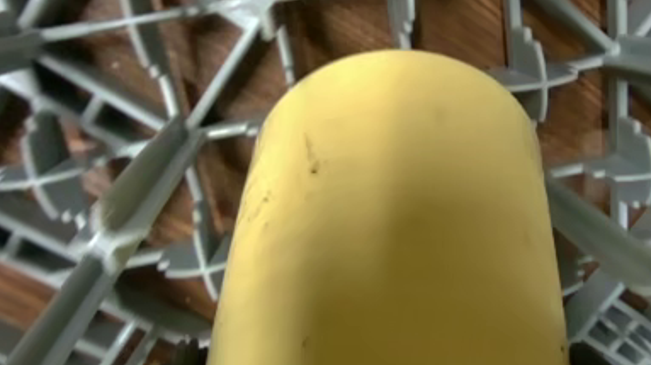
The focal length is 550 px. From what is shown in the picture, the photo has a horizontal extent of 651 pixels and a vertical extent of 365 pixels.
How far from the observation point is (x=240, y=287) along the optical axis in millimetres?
89

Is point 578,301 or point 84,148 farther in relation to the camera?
point 578,301

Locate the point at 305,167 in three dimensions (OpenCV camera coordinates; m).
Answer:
(-0.003, -0.003, 0.094)

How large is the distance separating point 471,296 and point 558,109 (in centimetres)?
13.9

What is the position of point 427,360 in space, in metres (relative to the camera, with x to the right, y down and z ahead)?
(0.013, 0.023, 0.070)

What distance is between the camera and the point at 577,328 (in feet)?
0.692

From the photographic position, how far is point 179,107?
17.3 centimetres

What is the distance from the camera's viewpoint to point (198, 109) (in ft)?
0.566

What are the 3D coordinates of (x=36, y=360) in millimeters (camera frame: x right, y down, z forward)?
(-67, 42, 137)

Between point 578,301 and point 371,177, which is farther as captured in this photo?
point 578,301

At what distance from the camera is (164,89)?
0.553ft

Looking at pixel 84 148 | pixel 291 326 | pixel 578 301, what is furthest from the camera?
pixel 578 301

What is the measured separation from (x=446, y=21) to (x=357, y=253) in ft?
0.416

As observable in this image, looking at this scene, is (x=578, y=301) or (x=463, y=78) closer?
(x=463, y=78)

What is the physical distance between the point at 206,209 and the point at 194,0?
0.065 metres

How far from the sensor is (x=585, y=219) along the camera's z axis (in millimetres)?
143

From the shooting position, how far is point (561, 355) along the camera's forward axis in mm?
82

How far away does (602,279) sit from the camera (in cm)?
21.2

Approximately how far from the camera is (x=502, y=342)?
0.243 feet

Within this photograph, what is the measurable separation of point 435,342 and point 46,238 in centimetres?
15.1

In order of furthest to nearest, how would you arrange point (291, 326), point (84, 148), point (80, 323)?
point (84, 148), point (80, 323), point (291, 326)

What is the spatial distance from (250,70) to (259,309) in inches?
4.54
